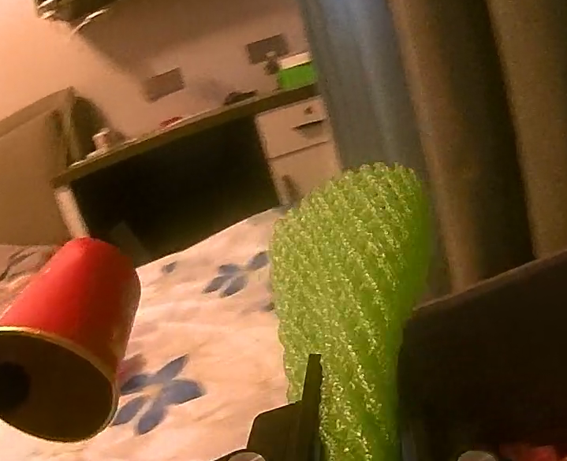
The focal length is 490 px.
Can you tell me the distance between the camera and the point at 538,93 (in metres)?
0.324

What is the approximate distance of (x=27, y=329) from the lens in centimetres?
16.2

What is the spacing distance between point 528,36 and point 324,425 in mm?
334

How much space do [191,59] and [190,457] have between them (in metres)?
1.924

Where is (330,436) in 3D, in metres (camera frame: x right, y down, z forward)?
(0.008, 0.040, 0.089)

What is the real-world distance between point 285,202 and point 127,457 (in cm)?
128.2

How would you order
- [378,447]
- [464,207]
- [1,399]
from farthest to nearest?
[464,207] → [1,399] → [378,447]

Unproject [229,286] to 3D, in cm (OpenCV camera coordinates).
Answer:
(-6.7, 6.8, 60.0)

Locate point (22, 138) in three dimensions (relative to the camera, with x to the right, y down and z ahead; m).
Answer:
(-1.108, -0.390, 1.815)

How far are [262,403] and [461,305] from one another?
168mm

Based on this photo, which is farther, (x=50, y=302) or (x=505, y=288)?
(x=505, y=288)

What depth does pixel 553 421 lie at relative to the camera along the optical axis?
0.360 meters

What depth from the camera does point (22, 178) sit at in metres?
1.809

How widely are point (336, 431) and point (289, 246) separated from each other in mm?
83

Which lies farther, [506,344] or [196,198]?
[196,198]

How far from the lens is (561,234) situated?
1.189ft

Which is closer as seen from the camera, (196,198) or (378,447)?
(378,447)

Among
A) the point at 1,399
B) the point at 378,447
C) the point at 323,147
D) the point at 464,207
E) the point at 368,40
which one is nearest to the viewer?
the point at 378,447

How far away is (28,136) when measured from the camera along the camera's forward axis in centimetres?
181.4

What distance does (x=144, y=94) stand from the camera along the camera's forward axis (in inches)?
79.50

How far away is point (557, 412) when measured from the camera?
35.9 centimetres

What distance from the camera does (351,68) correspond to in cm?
84.9

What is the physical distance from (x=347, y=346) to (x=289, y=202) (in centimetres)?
148.4
